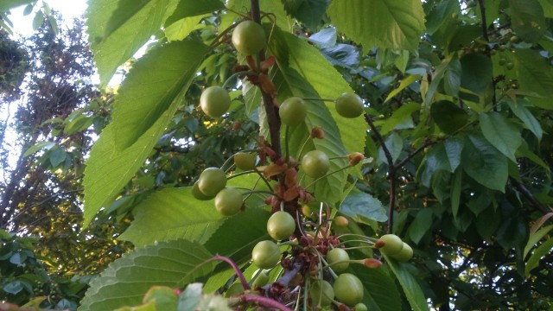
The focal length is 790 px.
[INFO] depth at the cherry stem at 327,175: 32 centimeters.
